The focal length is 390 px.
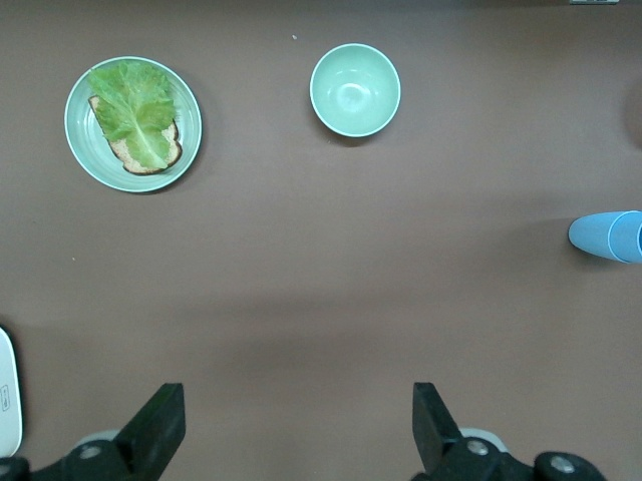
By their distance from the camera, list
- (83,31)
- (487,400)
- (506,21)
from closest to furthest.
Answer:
(83,31) → (506,21) → (487,400)

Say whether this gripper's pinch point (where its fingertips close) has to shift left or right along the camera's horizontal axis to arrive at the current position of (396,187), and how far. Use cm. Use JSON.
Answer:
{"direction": "right", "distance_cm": 13.0}

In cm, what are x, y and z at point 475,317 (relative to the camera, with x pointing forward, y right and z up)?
(67.2, 26.3, -12.6)

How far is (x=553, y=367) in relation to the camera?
2.268ft

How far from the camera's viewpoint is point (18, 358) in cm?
62.2

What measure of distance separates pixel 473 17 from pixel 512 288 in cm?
45.5

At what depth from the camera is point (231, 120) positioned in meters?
0.613

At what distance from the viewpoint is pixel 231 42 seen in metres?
0.603

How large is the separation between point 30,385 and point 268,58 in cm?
65.3

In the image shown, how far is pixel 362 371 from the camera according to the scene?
66.6cm

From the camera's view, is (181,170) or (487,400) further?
(487,400)

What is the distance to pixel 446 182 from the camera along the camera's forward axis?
0.647m

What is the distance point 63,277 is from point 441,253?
61.8cm

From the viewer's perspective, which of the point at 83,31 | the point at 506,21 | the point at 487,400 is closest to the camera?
the point at 83,31

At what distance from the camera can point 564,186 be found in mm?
662

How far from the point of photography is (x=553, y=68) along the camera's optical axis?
25.30 inches

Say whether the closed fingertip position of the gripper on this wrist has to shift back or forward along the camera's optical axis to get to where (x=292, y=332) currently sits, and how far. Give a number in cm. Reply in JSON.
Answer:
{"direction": "forward", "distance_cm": 48.6}

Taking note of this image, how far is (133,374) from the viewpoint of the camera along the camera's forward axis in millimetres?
638

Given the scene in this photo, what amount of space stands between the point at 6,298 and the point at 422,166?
702 millimetres

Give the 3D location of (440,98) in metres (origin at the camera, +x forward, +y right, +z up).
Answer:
(0.634, 0.191, 0.239)

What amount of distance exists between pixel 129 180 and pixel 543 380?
0.780 meters

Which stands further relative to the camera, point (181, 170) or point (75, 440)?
point (75, 440)

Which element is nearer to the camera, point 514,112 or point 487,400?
point 514,112

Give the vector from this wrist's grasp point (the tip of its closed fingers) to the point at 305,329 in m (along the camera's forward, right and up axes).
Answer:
(0.488, -0.021, -0.079)

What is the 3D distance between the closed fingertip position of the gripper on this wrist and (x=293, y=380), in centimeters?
52.4

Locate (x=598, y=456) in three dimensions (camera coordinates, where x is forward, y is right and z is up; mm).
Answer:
(714, 507, -392)

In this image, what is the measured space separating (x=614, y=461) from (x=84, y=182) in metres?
1.047
